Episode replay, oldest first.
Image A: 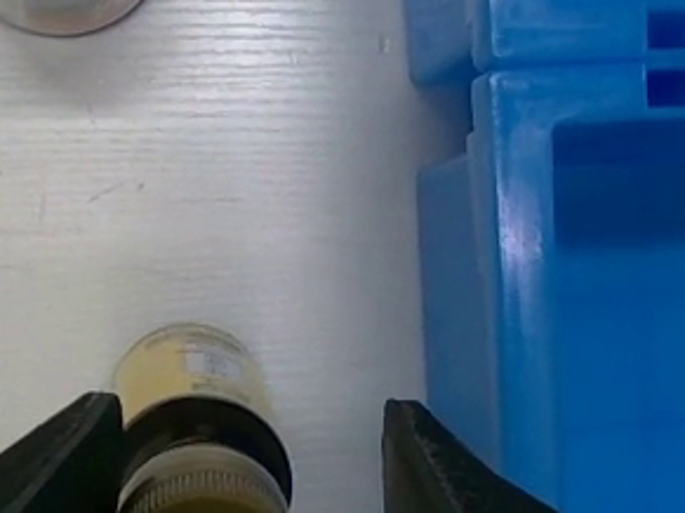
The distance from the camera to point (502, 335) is 18 centimetres.
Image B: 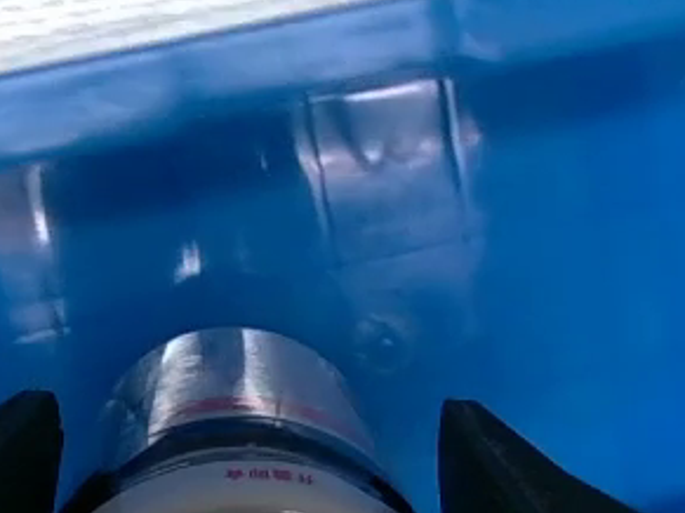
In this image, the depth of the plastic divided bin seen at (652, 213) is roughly 24 centimetres.
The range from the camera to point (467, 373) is 24 centimetres.
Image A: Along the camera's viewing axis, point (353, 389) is 28 centimetres out.
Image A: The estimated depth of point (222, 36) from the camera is 27 centimetres.
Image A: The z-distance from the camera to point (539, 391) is 18 centimetres.
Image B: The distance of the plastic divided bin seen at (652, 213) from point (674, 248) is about 1 centimetre.
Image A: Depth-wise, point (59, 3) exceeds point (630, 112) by 5 centimetres.
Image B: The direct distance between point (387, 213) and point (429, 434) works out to 6 centimetres.
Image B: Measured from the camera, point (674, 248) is 24 centimetres away.
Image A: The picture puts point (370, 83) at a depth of 28 centimetres.
